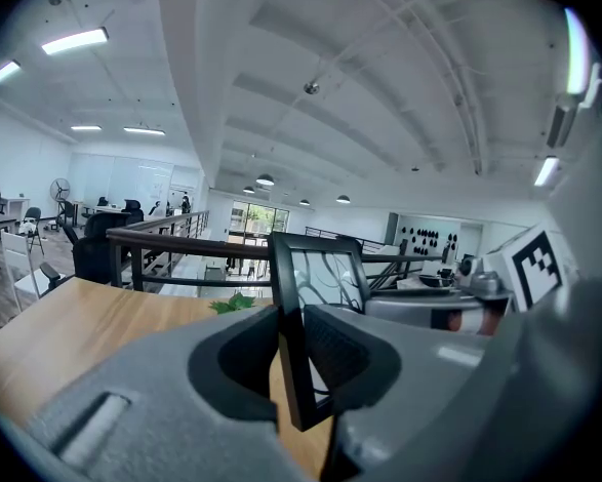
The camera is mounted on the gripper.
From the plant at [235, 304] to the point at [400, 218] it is 7.6 metres.
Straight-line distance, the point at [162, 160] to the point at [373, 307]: 6.0 metres.
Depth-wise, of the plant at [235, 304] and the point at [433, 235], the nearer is the plant at [235, 304].
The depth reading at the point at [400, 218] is 6.3 metres.
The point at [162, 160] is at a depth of 3.4 metres.
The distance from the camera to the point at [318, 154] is 4.9 metres.
